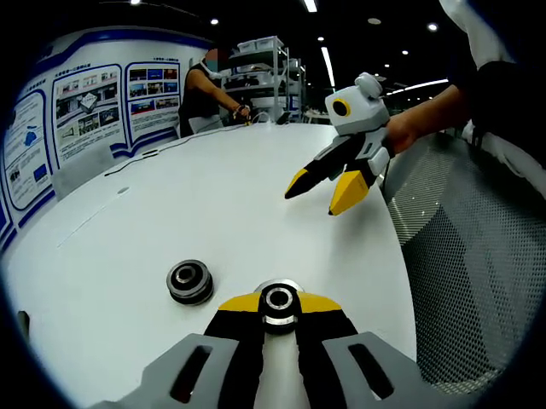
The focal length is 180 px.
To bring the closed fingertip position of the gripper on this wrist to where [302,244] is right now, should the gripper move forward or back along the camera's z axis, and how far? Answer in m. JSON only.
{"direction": "forward", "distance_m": 0.083}

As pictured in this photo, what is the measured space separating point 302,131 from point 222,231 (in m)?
0.91

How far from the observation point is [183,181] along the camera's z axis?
1.205 ft

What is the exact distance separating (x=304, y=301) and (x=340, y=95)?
0.733 feet

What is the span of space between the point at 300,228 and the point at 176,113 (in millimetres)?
2797

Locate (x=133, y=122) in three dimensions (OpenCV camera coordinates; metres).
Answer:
(-1.749, -1.063, 1.493)

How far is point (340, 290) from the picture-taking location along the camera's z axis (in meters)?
0.14

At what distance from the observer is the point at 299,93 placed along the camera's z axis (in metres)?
2.88

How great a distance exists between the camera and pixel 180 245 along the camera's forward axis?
0.640 feet

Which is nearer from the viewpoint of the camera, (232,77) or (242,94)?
(232,77)

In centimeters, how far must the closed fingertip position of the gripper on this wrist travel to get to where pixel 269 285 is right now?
1.8

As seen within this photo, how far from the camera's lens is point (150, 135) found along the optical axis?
182.7 centimetres

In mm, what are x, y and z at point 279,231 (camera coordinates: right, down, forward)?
(3, 27, 219)

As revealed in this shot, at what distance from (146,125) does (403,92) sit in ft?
22.25

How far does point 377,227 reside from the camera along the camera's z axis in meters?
0.22

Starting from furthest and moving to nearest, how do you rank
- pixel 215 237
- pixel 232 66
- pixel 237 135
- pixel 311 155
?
pixel 232 66, pixel 237 135, pixel 311 155, pixel 215 237

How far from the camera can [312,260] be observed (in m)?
0.18

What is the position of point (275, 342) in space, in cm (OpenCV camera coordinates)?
(-0.1, 9.7, 10.5)

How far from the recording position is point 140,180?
1.349 ft

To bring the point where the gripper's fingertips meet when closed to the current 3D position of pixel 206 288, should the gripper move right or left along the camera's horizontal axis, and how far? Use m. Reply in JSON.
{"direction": "left", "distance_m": 0.062}

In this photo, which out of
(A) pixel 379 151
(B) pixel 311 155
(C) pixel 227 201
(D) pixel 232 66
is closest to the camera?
(A) pixel 379 151

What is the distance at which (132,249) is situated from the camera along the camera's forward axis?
182mm

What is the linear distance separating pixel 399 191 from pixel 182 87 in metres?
2.99

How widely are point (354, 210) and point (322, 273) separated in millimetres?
132

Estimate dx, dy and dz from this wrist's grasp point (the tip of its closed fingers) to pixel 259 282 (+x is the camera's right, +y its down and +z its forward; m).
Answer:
(-0.019, 0.008, 0.040)

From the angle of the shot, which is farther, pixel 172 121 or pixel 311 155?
pixel 172 121

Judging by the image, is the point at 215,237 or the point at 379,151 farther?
the point at 215,237
